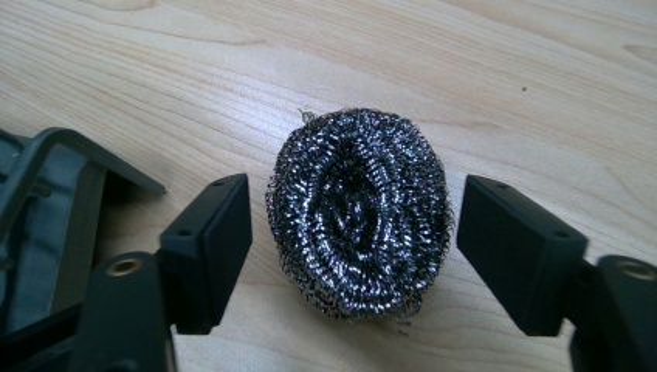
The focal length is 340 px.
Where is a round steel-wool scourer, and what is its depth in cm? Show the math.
Location: (360, 210)
Edge pixels: (355, 108), (363, 316)
Span in the image = sqrt((363 - 355)**2 + (316 - 108)**2) = 208 px
Physical span ~ 6.2 cm
Distance = focal length * physical span / span in the image = 340 * 6.2 / 208 = 10.1 cm
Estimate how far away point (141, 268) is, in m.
0.062
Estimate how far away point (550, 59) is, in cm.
15.2
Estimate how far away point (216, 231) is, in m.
0.071
